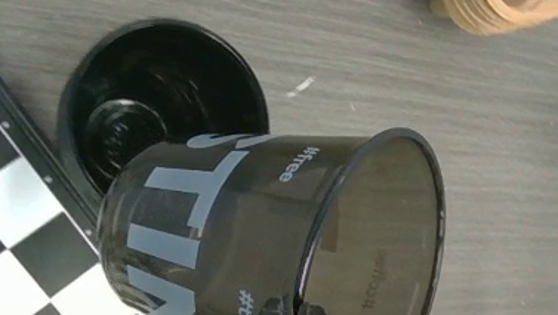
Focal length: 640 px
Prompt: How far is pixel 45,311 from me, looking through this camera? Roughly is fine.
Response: 0.34 m.

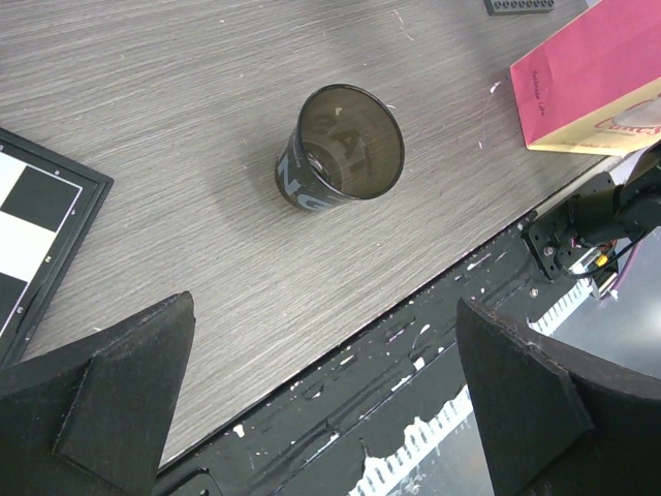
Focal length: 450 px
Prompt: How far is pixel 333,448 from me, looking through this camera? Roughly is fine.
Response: 0.37 m.

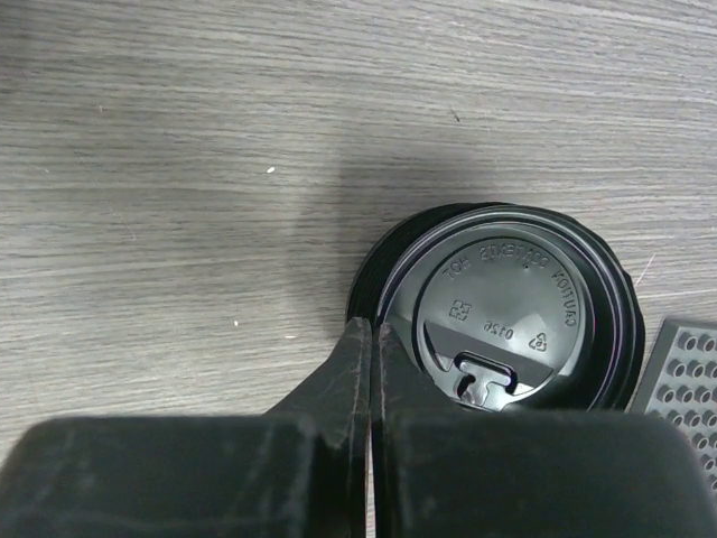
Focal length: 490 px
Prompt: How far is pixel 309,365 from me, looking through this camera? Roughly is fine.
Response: 0.20 m.

